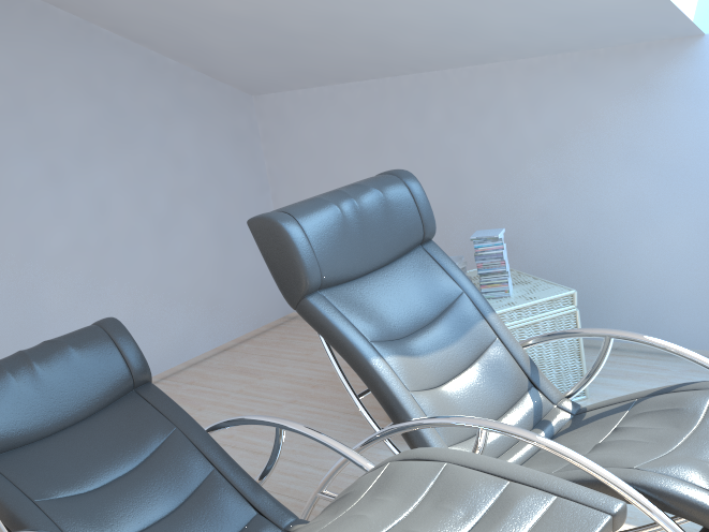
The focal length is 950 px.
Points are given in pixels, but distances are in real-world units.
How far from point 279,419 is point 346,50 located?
8.69ft

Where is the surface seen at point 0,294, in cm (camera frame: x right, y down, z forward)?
(-181, 15, 480)

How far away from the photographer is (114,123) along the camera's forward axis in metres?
5.28

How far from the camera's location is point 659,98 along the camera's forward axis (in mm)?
4361

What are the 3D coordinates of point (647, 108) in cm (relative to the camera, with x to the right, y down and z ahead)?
(134, -72, 441)

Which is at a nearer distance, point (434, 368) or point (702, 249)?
point (434, 368)

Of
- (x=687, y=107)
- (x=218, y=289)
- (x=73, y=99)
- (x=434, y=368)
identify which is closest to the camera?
(x=434, y=368)

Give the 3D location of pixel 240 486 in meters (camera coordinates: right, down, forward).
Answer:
(-0.35, 0.68, 2.95)

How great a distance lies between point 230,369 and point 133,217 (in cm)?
105

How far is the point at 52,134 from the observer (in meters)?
4.99

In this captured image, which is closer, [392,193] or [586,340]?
[392,193]

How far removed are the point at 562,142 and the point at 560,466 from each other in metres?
2.34

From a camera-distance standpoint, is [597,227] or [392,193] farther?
[597,227]

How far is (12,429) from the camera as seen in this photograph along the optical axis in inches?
114

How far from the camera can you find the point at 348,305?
122 inches

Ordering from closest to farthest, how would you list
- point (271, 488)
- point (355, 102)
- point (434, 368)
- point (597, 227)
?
point (434, 368)
point (271, 488)
point (597, 227)
point (355, 102)

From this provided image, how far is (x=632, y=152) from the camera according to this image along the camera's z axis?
14.8 feet

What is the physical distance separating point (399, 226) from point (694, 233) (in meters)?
1.75

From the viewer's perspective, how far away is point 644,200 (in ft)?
14.9

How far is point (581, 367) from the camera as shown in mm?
4312

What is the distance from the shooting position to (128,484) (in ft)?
9.48

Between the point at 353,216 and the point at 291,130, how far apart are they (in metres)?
2.80

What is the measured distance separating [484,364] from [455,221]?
211 centimetres
